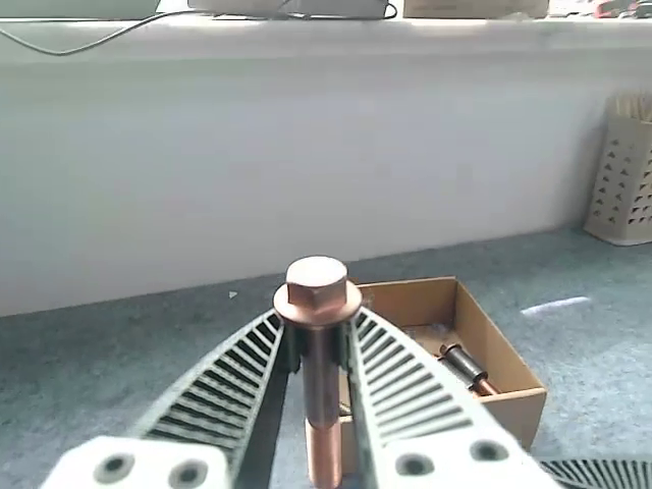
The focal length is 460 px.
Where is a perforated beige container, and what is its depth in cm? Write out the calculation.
Position in the image: (623, 168)
Edges: (617, 115), (617, 245)
Size in the image = 245 - 115 = 130 px
Real size ≈ 16.6 cm
Distance = focal length × real size / size in the image = 460 × 16.6 / 130 = 58.7 cm
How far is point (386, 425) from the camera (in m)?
0.09
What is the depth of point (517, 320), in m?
0.46
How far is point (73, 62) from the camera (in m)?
0.39
